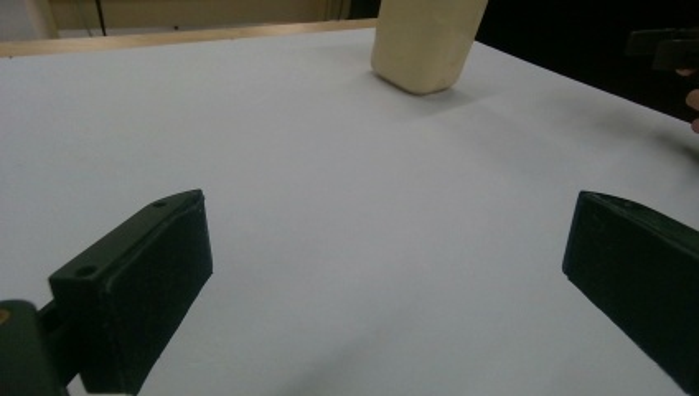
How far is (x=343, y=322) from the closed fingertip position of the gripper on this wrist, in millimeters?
77

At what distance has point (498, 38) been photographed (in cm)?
79.6

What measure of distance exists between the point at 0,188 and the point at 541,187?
1.141 feet

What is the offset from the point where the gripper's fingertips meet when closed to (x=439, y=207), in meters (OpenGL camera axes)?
(0.050, -0.004, -0.129)

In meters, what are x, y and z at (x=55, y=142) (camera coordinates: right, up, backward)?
(-0.184, 0.035, -0.222)

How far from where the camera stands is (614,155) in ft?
1.141

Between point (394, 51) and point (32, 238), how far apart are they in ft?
1.061

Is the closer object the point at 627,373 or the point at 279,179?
the point at 627,373

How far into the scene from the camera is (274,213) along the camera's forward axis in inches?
8.23

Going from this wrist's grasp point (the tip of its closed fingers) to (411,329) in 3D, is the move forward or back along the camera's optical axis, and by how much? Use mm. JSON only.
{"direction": "forward", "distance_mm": 56}

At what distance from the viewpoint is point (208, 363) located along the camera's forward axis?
14.0cm

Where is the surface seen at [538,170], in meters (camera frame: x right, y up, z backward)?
(0.159, 0.023, -0.300)

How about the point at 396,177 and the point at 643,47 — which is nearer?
the point at 396,177

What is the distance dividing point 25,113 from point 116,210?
0.408ft

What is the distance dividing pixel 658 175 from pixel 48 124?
0.497 metres

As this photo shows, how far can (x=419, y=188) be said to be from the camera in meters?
0.253

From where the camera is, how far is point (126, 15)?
1.312 metres

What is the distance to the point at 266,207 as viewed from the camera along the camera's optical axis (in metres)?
0.212

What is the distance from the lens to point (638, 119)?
433 mm

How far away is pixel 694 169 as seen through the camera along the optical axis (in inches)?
13.84

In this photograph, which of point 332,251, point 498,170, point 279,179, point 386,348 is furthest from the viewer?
point 498,170

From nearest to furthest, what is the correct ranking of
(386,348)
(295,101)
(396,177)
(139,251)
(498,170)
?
(139,251) → (386,348) → (396,177) → (498,170) → (295,101)

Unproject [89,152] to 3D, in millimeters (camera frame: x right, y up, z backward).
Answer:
(-162, 28, -221)

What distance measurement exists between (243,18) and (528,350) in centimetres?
180.9

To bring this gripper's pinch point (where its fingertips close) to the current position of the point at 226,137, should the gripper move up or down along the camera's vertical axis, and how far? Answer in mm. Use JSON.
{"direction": "up", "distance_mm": 46}

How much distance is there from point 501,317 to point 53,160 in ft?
0.877

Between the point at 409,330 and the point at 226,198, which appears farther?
the point at 226,198
